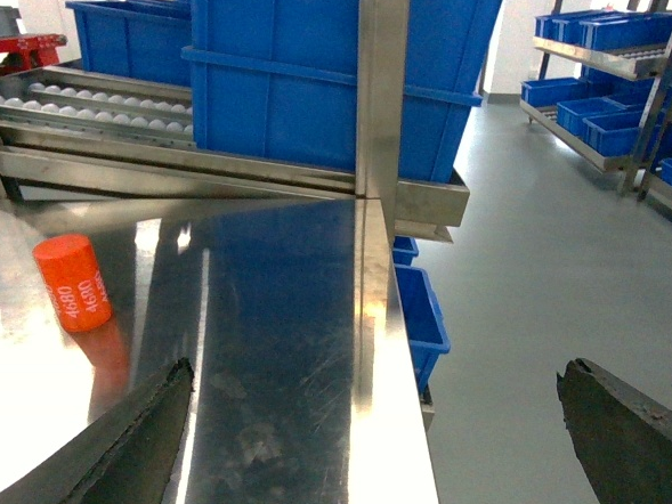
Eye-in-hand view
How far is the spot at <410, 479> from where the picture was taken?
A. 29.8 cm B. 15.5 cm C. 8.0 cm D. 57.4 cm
A

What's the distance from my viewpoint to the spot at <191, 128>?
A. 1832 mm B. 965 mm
B

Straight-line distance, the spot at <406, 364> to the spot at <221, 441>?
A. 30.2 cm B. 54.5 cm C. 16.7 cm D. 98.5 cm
C

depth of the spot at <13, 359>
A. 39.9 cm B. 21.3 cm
A

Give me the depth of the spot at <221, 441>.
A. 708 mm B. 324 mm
B

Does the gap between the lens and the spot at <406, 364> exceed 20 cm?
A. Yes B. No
A

